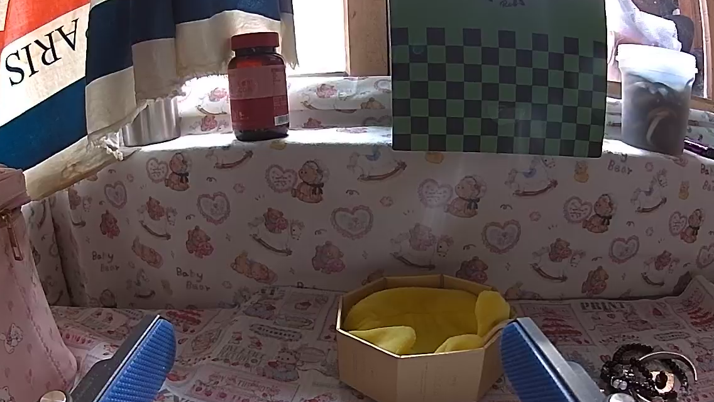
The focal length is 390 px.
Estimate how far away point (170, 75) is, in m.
0.289
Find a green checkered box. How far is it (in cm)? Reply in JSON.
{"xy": [499, 65], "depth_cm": 24.9}
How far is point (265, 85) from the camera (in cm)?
33.9
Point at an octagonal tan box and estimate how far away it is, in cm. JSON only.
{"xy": [454, 378], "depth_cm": 20.0}
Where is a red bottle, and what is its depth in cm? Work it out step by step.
Location: (258, 85)
Opposite edges: (228, 88), (286, 84)
Size in the image = sqrt((286 - 228)^2 + (88 - 84)^2) = 58 px
Real size ≈ 5.5 cm
Distance = focal length * real size / size in the image = 390 * 5.5 / 58 = 37.0 cm
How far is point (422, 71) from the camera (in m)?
0.263
